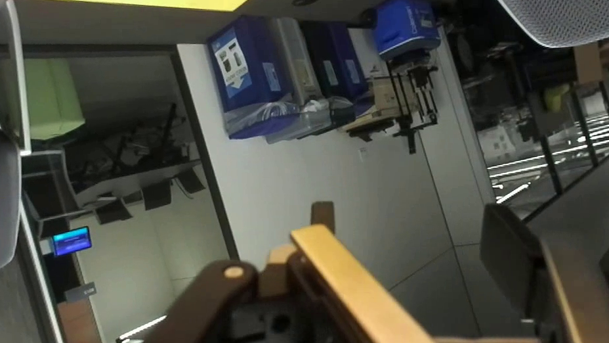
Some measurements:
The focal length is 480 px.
1. What distance separates point (296, 88) from the camera?
(A) 13.56 m
(B) 3.24 m
(C) 6.63 m
(D) 27.74 m
(B)
2. Which object has the greater depth, point (432, 45) or point (453, 213)?
(A) point (453, 213)
(B) point (432, 45)
(A)
3. What's the range from the camera to point (455, 241)?
(A) 2.57 m
(B) 0.75 m
(C) 1.39 m
(D) 4.75 m
(D)
4. Point (545, 81) vs point (187, 27), which is nearer the lens?
(A) point (545, 81)
(B) point (187, 27)
(B)
5. In this picture, how far from the camera is point (54, 82)?
(A) 5.07 m
(B) 8.78 m
(C) 2.93 m
(C)
6. What's the distance between point (432, 45) and point (545, 81)?
(A) 1.03 m
(B) 2.11 m
(B)
